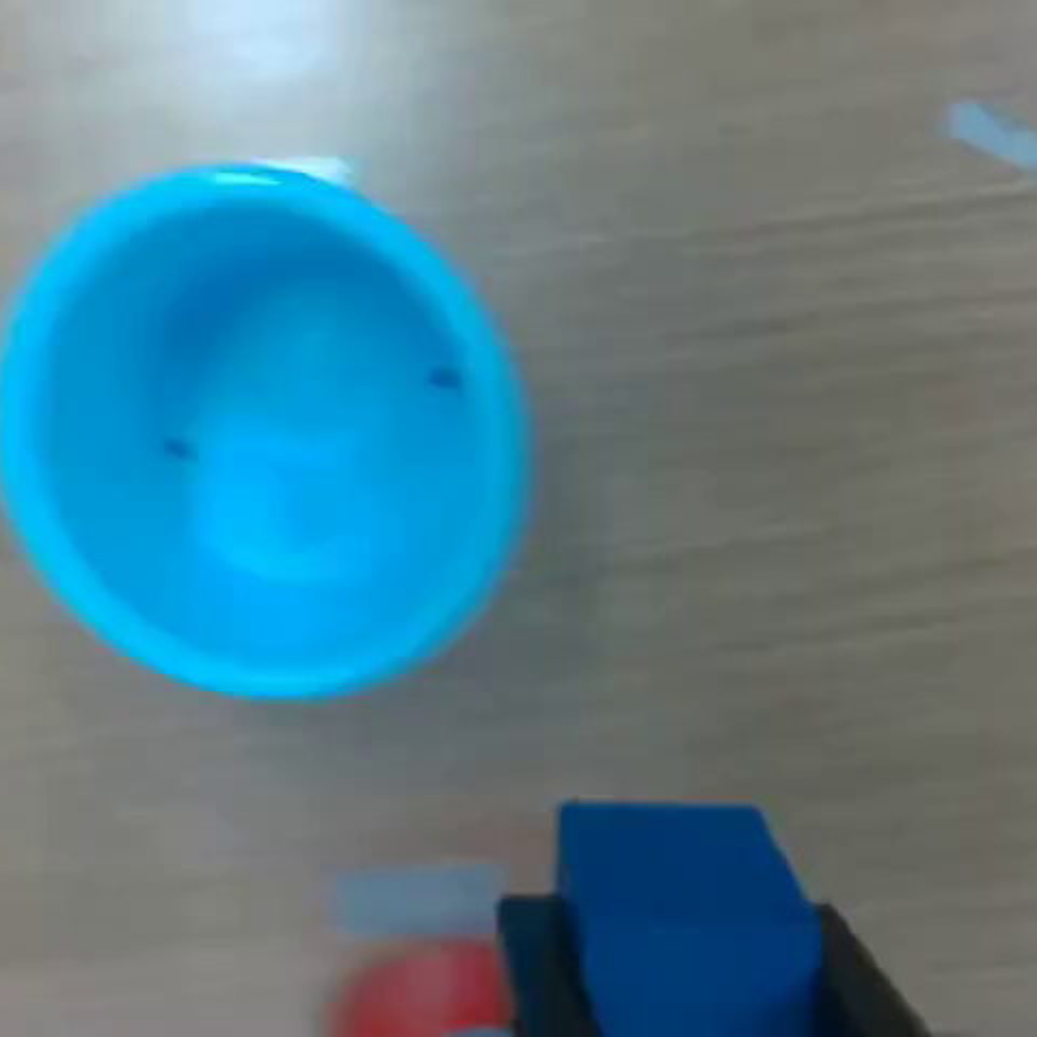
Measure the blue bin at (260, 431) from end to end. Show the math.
Physical span ≈ 10.5 cm
Edges: (61, 239), (456, 634)
Apparent span = √((456 - 61)² + (634 - 239)²) = 559 px
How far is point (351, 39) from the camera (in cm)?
30.6
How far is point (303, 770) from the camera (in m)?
0.336
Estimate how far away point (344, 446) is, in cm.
31.6
